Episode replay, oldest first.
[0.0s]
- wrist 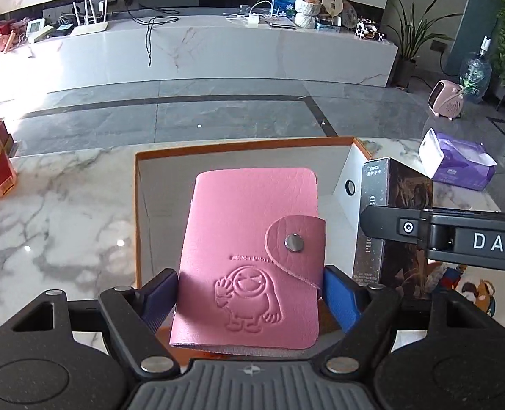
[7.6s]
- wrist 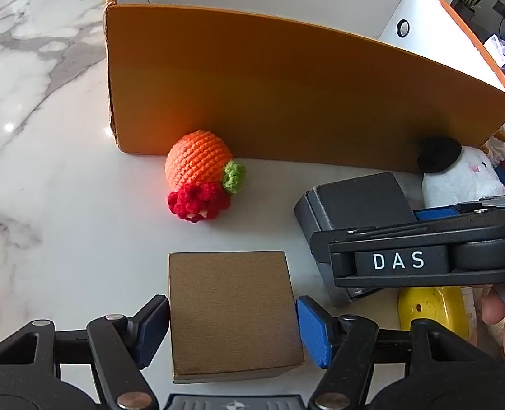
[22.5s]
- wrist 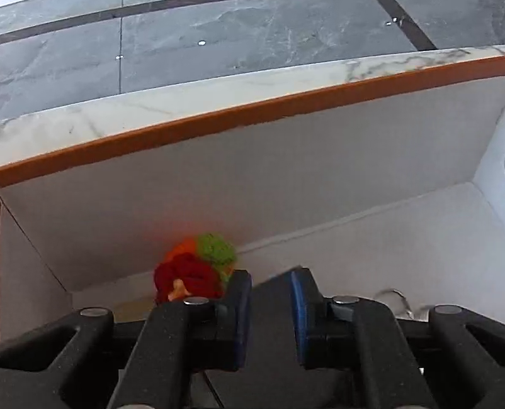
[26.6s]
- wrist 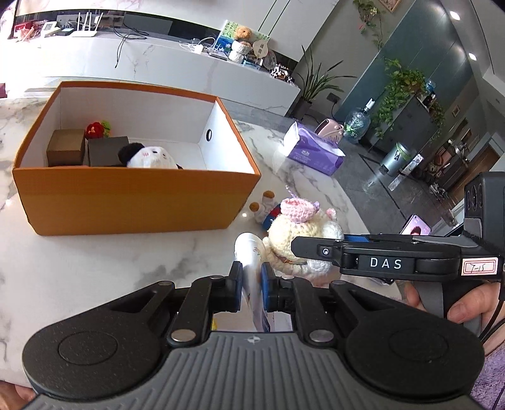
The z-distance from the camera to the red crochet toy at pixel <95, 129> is 31 centimeters.
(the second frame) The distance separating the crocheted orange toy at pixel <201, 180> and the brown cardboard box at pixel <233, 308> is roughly 8 centimeters.
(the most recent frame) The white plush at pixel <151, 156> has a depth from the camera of 29 centimeters.
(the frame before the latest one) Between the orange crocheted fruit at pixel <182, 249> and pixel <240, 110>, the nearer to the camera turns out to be pixel <240, 110>.
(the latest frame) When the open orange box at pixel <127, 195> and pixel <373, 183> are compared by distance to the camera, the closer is the open orange box at pixel <127, 195>.
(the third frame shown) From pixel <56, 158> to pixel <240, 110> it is 8 centimeters.
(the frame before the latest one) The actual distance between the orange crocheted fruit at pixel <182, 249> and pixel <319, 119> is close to 10 centimeters.
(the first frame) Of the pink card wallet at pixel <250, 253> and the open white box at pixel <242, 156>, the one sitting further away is the open white box.
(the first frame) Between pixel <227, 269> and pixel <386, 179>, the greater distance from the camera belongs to pixel <386, 179>.
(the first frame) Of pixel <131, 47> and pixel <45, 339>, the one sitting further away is pixel <131, 47>.
